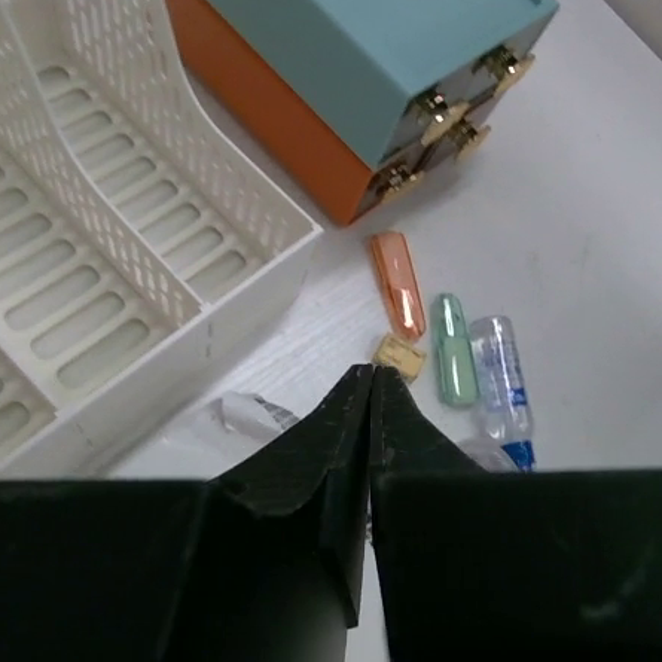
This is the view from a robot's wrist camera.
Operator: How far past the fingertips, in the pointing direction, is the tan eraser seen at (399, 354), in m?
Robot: 0.15 m
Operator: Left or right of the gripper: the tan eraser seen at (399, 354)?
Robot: right
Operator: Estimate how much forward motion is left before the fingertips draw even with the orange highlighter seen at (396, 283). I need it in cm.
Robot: 20 cm
